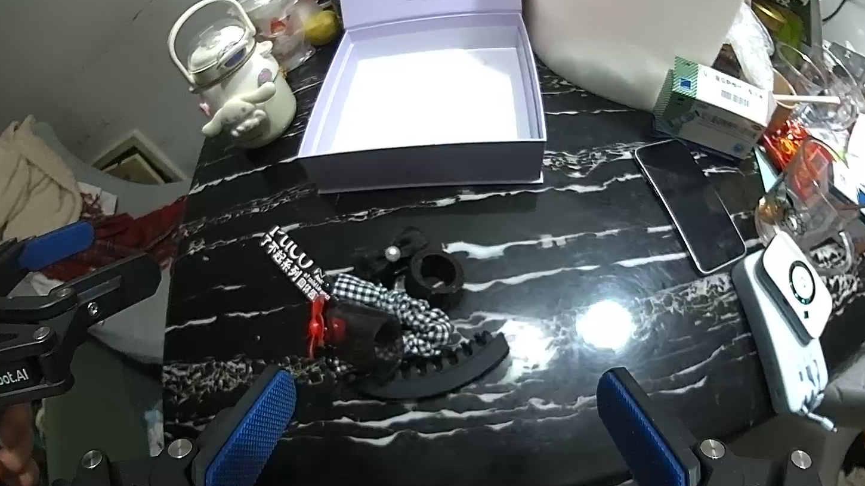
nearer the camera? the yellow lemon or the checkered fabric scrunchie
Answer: the checkered fabric scrunchie
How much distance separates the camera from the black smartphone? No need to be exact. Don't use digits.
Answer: twenty-eight centimetres
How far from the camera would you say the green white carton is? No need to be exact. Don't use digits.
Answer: twenty-seven centimetres
